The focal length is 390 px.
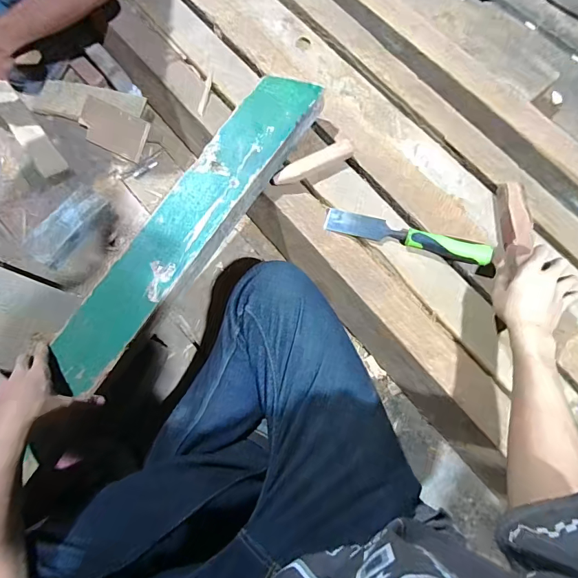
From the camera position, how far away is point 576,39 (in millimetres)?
959

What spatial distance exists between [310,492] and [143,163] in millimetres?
705

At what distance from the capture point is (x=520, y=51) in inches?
34.00

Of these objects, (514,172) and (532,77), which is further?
(532,77)

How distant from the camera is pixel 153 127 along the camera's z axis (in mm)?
843

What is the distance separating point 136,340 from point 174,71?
20.34 inches

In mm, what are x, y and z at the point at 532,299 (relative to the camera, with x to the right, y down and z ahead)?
(315, 14, 508)

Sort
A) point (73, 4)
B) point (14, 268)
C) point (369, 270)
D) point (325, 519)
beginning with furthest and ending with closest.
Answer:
1. point (14, 268)
2. point (73, 4)
3. point (369, 270)
4. point (325, 519)

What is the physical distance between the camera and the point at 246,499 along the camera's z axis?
1.744 ft

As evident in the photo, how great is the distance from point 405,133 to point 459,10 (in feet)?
1.504

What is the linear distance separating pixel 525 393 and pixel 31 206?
92.4cm

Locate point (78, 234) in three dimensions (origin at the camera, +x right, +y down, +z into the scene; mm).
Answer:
(-405, -105, 752)

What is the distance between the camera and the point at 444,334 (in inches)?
23.58

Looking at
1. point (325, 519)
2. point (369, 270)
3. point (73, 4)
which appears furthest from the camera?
point (73, 4)

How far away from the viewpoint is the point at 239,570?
1.520ft

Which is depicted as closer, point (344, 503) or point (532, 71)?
point (344, 503)

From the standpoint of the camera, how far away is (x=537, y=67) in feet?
2.736

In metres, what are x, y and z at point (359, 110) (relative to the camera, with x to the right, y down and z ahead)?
(0.132, -0.333, 0.731)

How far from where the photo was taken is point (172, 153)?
0.839m

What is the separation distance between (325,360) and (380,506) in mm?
192

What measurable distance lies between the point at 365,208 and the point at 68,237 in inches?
21.75

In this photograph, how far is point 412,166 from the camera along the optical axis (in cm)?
68.5

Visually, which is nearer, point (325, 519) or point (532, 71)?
point (325, 519)
